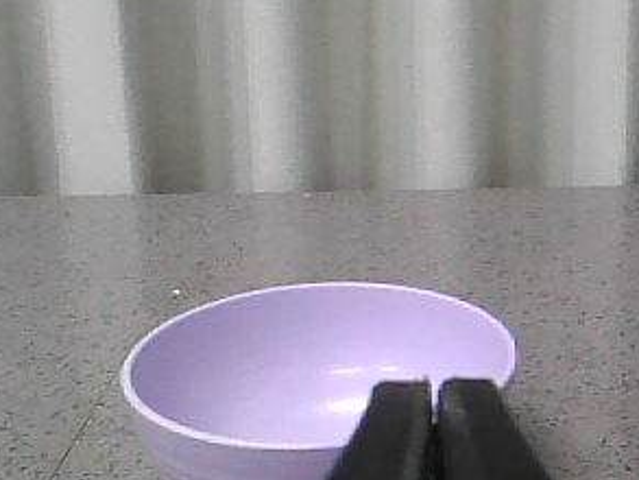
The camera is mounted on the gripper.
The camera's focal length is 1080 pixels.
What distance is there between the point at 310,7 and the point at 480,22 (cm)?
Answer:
12.2 centimetres.
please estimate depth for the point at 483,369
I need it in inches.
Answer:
15.1 inches.
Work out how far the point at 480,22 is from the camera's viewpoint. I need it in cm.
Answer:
75.9 centimetres.
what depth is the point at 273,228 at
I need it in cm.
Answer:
71.2 centimetres.
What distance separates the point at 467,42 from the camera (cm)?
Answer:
75.8 centimetres.
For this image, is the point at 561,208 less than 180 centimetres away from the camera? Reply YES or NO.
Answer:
YES.
